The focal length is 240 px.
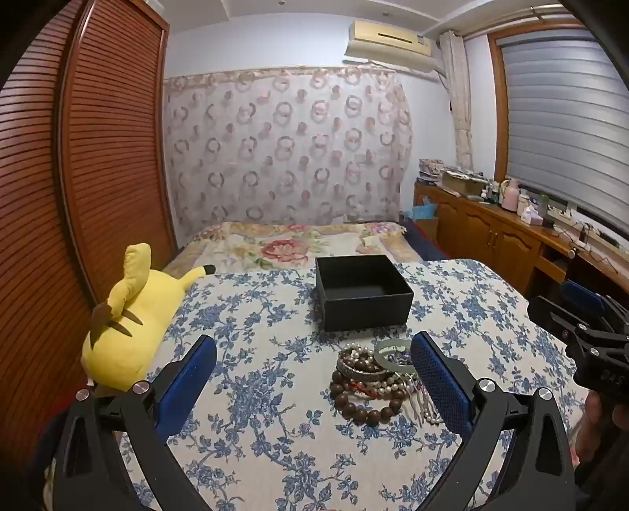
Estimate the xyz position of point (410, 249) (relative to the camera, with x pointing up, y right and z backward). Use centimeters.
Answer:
(10.4, 53.7, -128.0)

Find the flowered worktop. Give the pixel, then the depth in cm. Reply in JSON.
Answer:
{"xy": [252, 444], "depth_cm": 18.4}

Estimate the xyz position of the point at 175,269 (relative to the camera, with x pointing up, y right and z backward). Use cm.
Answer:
(-0.8, -62.9, -97.0)

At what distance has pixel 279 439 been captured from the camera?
0.19 meters

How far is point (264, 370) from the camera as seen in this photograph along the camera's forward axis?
0.27 meters

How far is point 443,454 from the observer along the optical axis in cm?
16.0

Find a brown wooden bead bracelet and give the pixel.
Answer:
(366, 409)

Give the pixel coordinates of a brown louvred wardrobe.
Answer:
[79, 165]

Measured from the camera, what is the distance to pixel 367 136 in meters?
1.96

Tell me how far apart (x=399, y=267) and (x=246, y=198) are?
1.90m

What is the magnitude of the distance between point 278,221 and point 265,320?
6.458 ft

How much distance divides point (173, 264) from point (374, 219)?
6.189ft

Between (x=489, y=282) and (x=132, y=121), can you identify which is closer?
(x=489, y=282)

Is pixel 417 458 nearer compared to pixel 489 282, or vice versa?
pixel 417 458

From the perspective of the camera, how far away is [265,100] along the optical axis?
1.72 meters

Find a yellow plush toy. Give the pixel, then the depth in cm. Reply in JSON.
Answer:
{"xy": [126, 330], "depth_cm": 42.2}

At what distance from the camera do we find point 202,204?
2.05 m

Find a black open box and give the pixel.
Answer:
(362, 293)

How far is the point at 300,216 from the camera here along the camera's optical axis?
7.384 ft

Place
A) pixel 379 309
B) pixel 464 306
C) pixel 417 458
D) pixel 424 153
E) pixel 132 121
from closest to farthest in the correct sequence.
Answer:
pixel 417 458 < pixel 379 309 < pixel 464 306 < pixel 132 121 < pixel 424 153

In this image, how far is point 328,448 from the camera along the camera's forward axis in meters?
0.18

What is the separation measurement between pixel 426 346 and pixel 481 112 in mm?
2480
